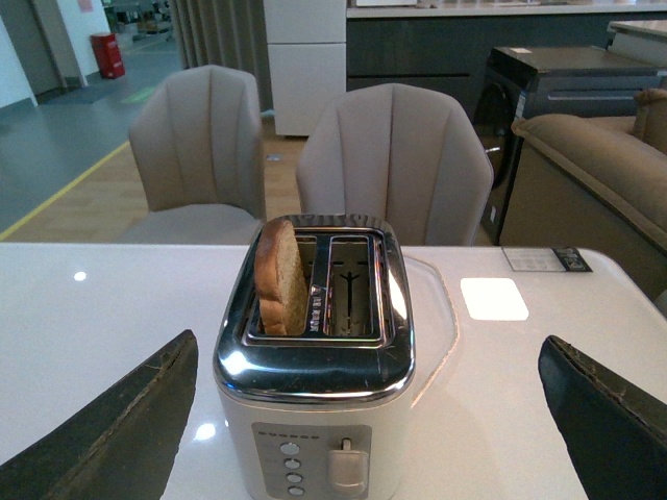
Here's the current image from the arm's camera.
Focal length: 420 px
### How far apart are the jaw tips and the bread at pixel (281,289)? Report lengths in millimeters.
About 242 millimeters.

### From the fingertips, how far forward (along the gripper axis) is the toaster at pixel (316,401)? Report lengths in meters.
0.11 meters or so.

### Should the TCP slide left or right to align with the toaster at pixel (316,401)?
Hmm, left.

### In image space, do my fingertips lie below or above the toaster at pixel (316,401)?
In the photo, the fingertips are above the toaster at pixel (316,401).

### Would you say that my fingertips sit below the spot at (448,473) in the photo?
No.

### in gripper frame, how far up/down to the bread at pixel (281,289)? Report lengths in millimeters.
Move 123 millimeters down.

